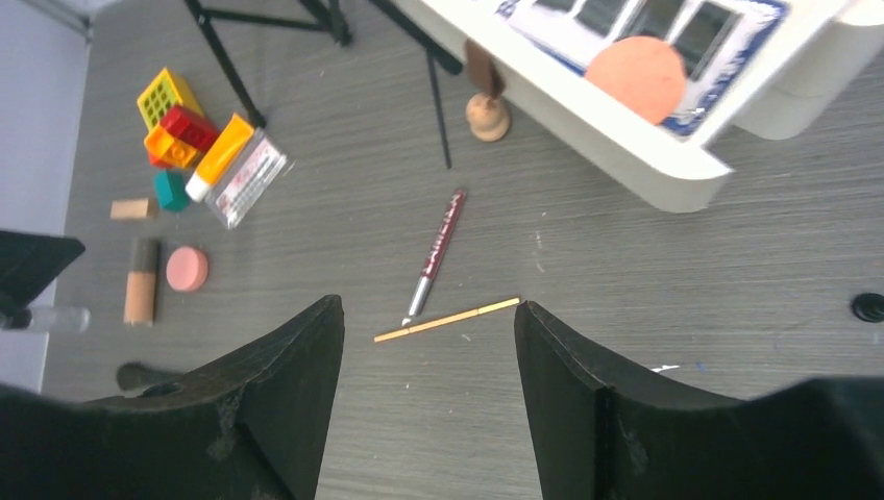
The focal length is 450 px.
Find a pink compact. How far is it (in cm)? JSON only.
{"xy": [189, 263], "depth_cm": 55.6}
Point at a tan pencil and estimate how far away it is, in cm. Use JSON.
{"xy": [397, 332], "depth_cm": 45.0}
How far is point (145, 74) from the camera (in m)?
0.67
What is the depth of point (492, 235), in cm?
43.6
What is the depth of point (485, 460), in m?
0.41
